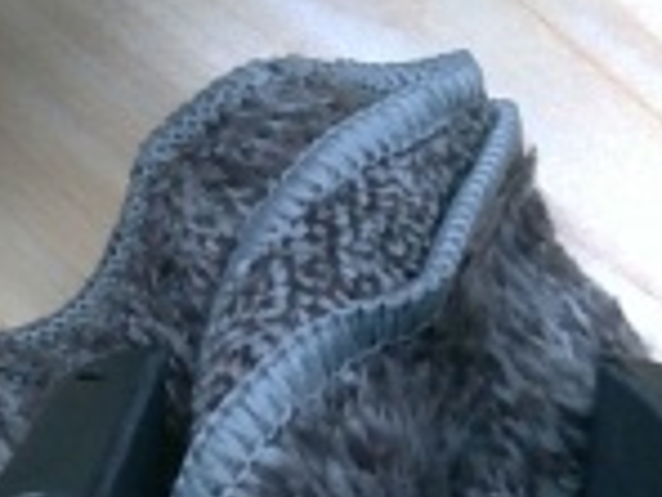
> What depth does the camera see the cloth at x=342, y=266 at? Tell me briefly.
In camera coordinates, the cloth at x=342, y=266 has a depth of 87 millimetres.
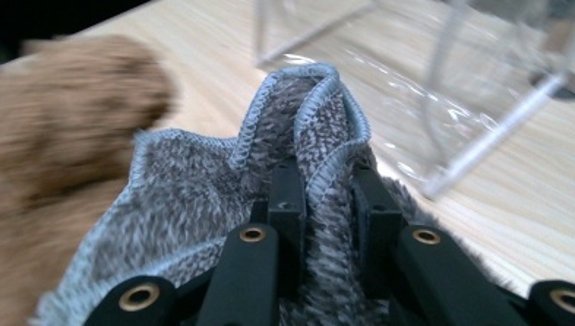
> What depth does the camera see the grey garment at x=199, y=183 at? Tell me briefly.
In camera coordinates, the grey garment at x=199, y=183 has a depth of 107 millimetres.
